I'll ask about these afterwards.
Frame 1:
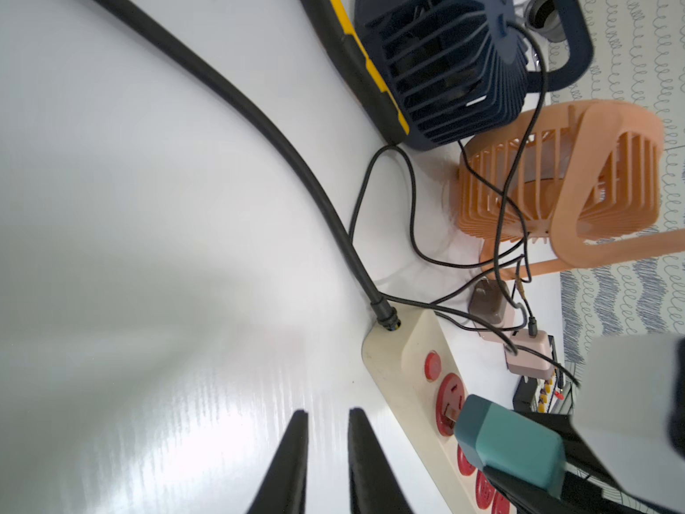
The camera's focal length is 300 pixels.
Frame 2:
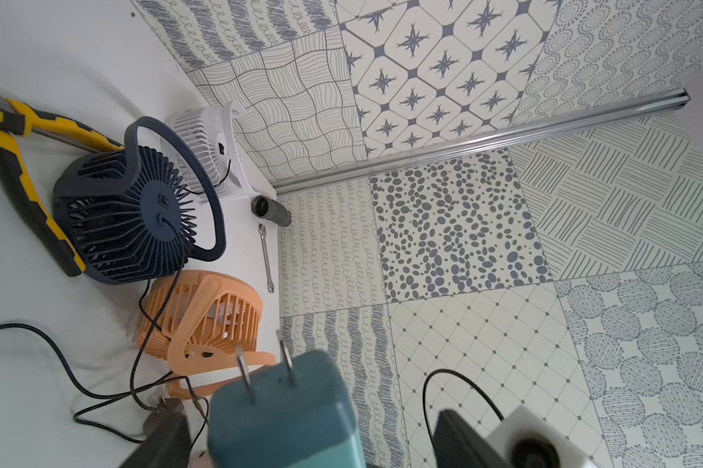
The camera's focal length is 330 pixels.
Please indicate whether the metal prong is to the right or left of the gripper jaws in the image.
Left
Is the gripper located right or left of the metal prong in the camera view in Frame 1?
Left
